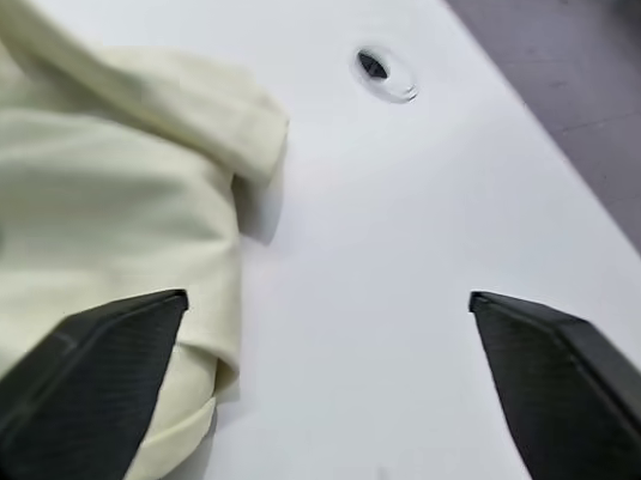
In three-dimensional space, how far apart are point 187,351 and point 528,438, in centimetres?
11.4
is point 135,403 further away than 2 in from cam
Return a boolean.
true
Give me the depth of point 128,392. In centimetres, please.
7.2
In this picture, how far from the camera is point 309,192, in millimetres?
217
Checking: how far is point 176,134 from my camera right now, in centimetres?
17.5
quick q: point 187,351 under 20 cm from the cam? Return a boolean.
true
